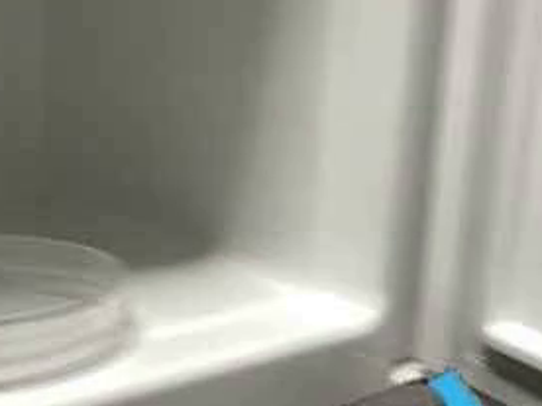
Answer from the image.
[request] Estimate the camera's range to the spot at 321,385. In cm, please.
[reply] approximately 30.3 cm
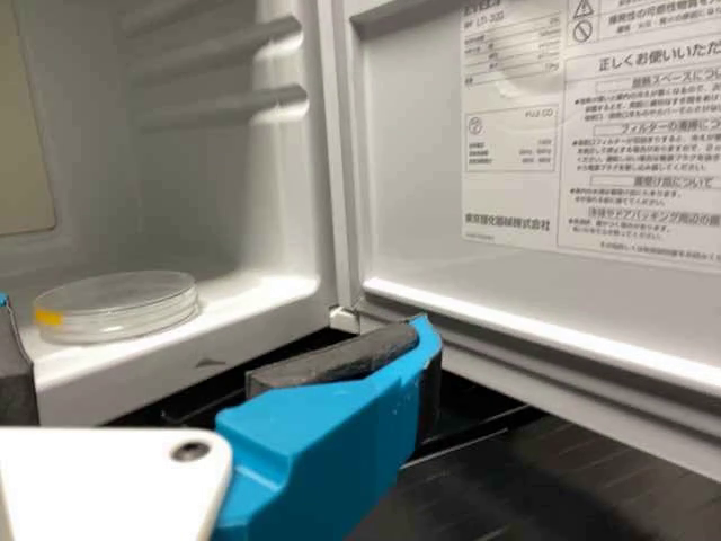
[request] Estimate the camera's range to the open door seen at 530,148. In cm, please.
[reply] approximately 24.1 cm
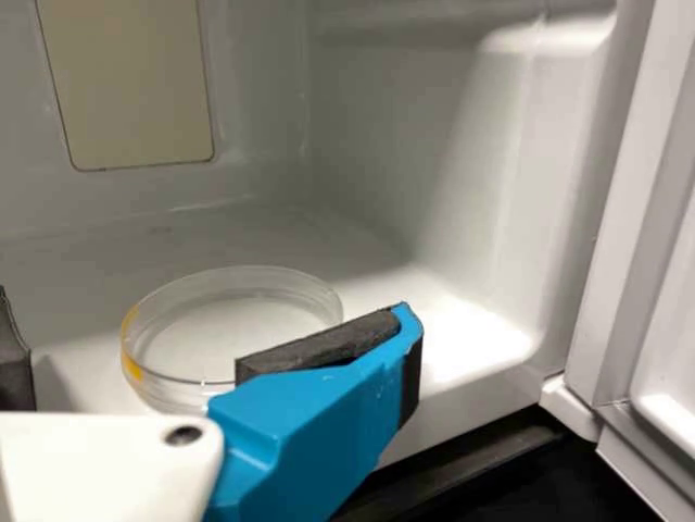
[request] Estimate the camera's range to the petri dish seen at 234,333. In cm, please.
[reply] approximately 24.0 cm
